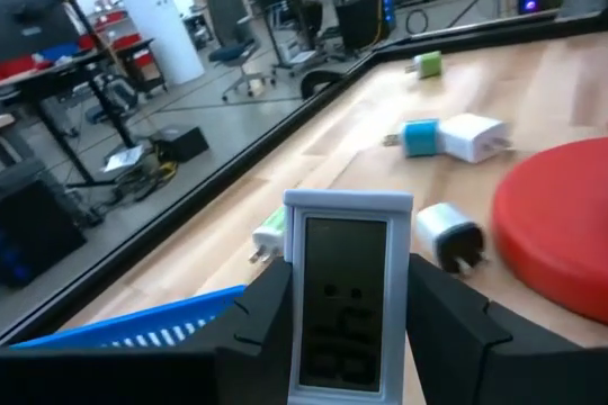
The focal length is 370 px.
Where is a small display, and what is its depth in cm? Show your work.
Position in the image: (343, 271)
Edge pixels: (303, 303), (382, 306)
Size in the image = sqrt((382 - 303)^2 + (306 - 303)^2) = 79 px
Physical size ≈ 2.0 cm
Distance from the camera = focal length * physical size / size in the image = 370 * 2.0 / 79 = 9.4 cm
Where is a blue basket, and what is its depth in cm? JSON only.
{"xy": [159, 326], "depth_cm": 18.8}
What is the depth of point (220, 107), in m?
4.144
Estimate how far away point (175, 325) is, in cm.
18.8
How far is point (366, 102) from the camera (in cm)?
51.5
